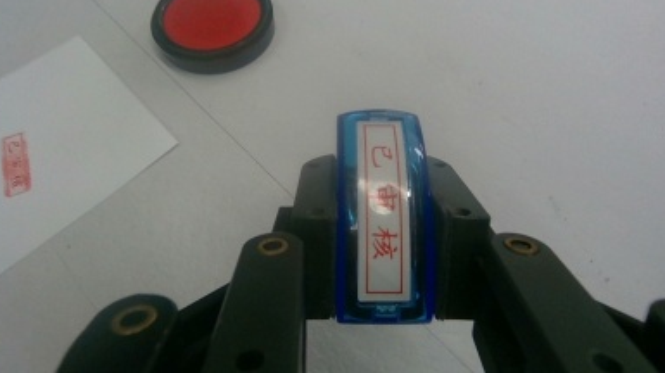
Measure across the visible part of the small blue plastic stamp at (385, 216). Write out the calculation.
Actual size ~ 5.0 cm
Opposite edges: (385, 111), (385, 322)
Apparent size = 322 - 111 = 211 px
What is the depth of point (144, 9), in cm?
23.3
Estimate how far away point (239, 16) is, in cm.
21.3
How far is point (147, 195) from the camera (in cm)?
17.7
